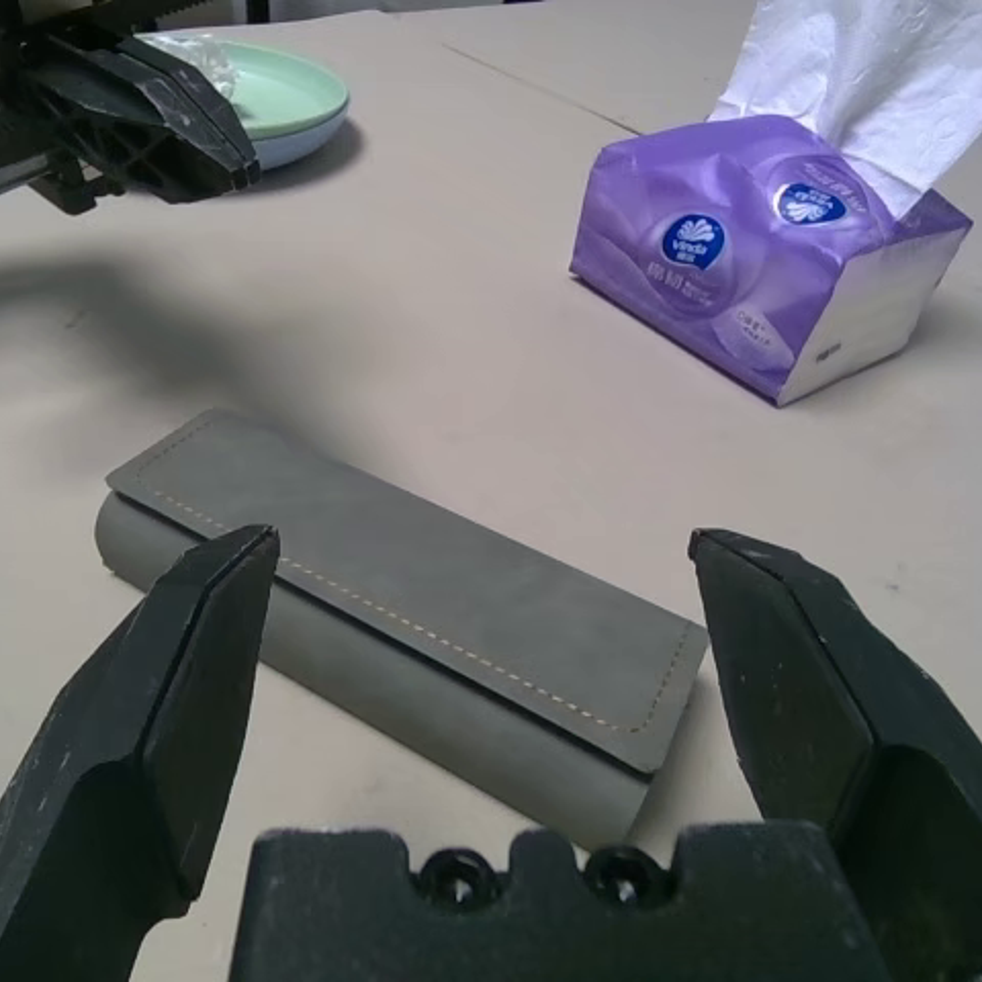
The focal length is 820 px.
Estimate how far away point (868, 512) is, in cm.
26.8
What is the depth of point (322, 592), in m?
0.190
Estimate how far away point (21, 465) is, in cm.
25.3
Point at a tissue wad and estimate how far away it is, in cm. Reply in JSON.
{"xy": [733, 234], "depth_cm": 29.8}
